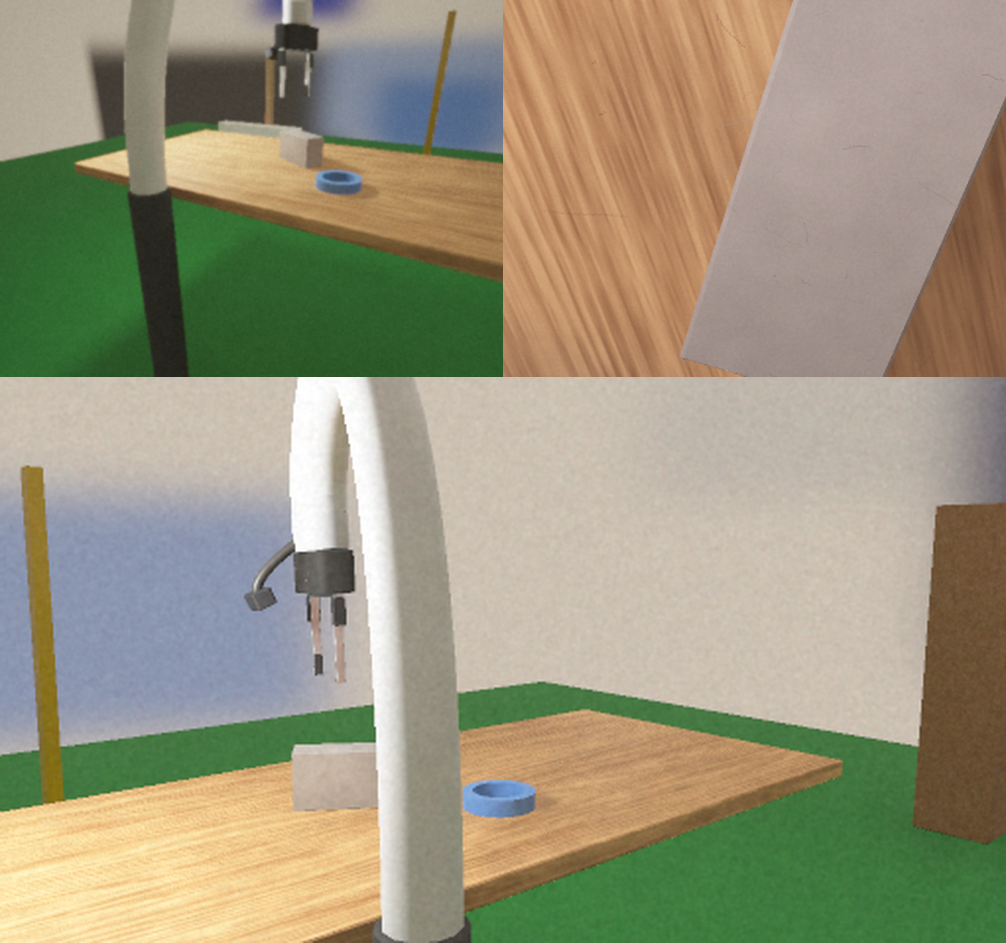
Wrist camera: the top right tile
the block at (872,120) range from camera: 21.5 cm
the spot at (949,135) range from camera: 21.5 cm
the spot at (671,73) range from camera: 30.6 cm
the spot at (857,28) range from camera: 20.5 cm
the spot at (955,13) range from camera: 20.0 cm
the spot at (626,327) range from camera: 35.7 cm
